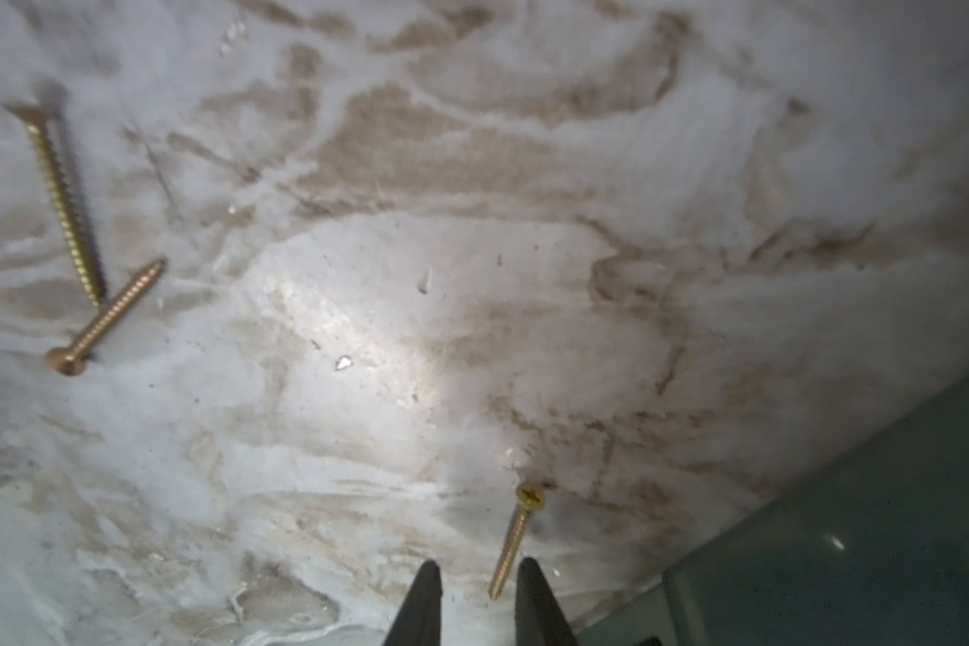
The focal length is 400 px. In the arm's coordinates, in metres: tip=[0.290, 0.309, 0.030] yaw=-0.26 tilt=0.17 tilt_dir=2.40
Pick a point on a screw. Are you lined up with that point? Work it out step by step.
Screw: at (516, 533)
Going straight down, the gripper lands at: (483, 536)
Offset right in the image ~ 0.009 m
Offset up in the image ~ 0.002 m
Image right, in the arm's axes = (cos(yaw), sin(yaw)) = (cos(-0.26), sin(-0.26)) = (0.966, -0.257)
Image up, in the arm's axes = (-sin(yaw), cos(yaw)) = (0.257, 0.966)
Move = offset right * image right + offset up * image up = 0.009 * (0.966, -0.257) + 0.002 * (0.257, 0.966) = (0.009, 0.000) m
Target = tip + move = (0.290, 0.309) + (0.009, 0.000) = (0.299, 0.309) m
Distance to move = sqrt(0.009**2 + 0.000**2) = 0.009 m
Lined up (within 0.02 m)? 0.009 < 0.02, so yes
